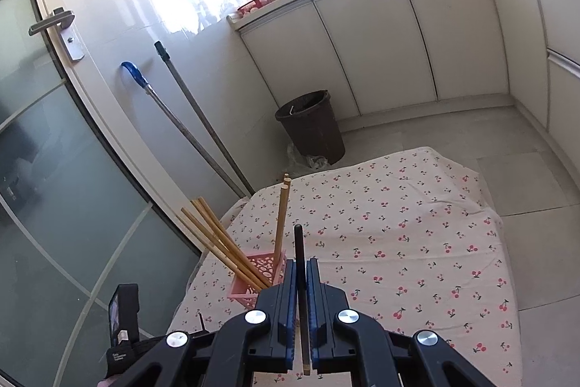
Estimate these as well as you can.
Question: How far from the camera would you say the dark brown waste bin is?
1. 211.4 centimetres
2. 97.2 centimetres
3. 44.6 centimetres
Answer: 2

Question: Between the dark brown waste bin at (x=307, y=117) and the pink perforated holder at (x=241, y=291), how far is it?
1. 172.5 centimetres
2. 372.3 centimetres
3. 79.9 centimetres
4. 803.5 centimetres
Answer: 3

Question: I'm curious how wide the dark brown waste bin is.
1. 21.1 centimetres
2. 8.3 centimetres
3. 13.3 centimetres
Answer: 1

